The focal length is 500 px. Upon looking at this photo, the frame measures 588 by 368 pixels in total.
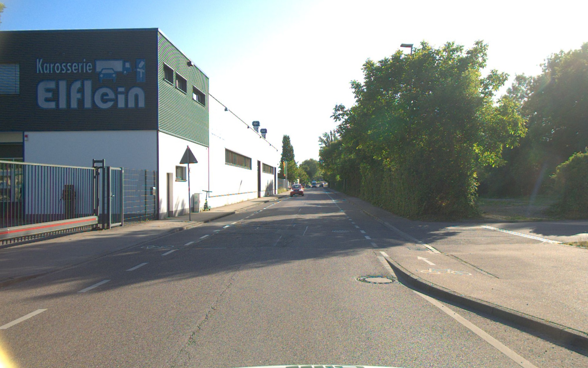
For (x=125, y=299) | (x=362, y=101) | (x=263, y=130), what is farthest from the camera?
(x=263, y=130)

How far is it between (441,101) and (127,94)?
46.1ft

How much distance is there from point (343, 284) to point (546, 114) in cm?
6317

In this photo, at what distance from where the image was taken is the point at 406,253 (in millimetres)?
11879

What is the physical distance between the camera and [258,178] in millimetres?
61239

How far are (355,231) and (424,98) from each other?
7.74 metres

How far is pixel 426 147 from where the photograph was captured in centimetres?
2361

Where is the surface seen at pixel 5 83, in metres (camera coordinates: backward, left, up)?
(-22.88, 13.28, 4.38)

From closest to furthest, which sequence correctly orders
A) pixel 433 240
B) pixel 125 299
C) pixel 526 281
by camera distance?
pixel 125 299, pixel 526 281, pixel 433 240

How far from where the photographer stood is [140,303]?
6.76m

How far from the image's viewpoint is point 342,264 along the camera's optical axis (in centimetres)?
994

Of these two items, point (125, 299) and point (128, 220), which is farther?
point (128, 220)

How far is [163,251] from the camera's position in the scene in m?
12.4

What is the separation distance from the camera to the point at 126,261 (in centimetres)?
1085

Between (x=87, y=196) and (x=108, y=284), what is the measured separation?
51.6 feet

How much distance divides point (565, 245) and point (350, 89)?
15912mm

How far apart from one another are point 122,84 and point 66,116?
116 inches

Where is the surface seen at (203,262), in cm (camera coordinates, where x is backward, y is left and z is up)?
(-1031, 187, -155)

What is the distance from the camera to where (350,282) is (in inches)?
324

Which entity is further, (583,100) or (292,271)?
(583,100)

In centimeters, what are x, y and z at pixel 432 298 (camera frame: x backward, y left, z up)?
(-693, -194, -153)

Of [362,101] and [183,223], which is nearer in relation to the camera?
[183,223]

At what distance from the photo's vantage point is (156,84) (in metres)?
22.4
